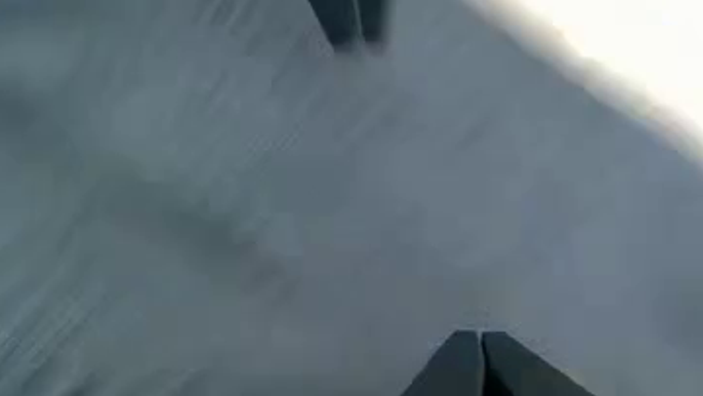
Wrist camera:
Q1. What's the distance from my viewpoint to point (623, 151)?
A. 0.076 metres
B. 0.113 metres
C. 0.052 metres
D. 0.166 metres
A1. D

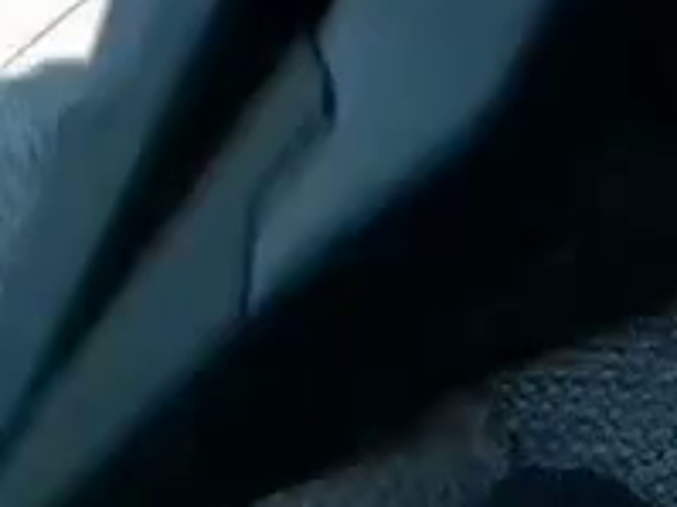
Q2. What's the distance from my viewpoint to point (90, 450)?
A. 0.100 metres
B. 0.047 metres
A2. A

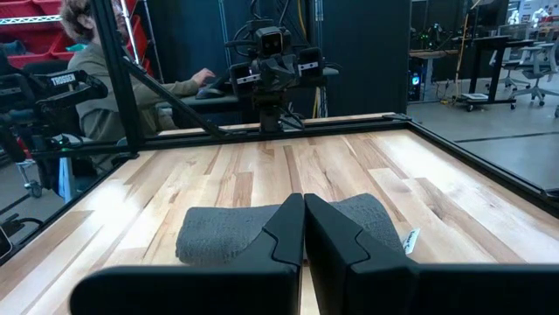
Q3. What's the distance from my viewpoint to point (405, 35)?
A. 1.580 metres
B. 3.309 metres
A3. A

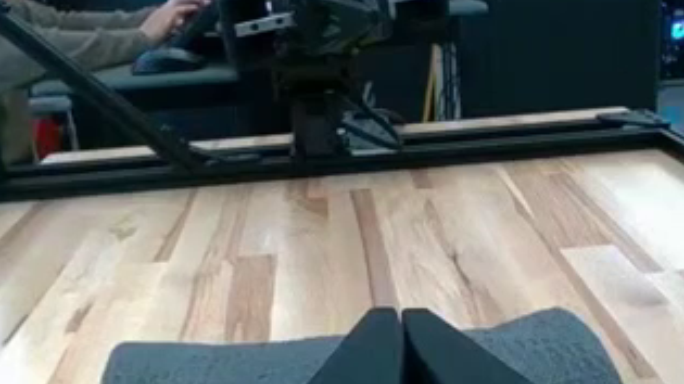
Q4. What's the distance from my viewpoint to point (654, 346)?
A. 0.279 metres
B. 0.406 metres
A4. B

